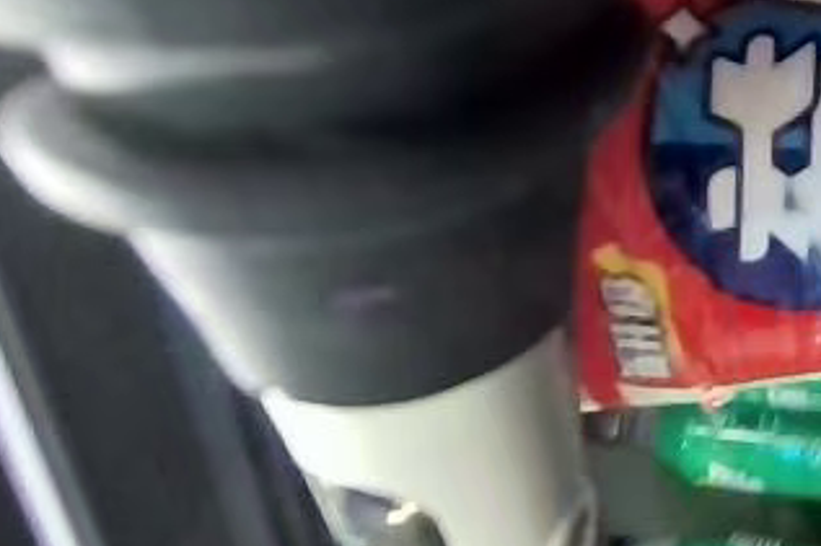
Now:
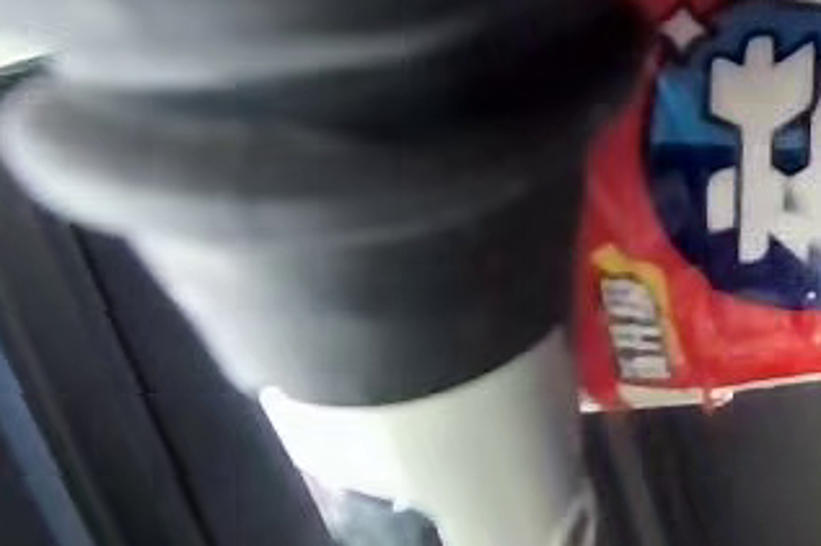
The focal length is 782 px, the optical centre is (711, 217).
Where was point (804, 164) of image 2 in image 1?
moved
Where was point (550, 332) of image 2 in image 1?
on the gripper
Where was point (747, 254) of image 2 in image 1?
moved
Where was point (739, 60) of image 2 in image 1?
moved
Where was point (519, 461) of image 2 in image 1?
on the gripper
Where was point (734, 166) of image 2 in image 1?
moved
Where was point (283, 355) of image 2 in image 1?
on the gripper
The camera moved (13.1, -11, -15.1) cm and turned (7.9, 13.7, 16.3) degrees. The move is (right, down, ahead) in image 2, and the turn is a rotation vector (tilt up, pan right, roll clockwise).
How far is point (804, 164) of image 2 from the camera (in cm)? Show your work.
Match in image 1: it moved, so can't triangulate
Estimated depth ~ 8.1 cm
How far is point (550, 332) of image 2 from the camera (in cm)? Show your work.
Match in image 1: it moves with the camera, so can't triangulate
Estimated depth ~ 7.2 cm
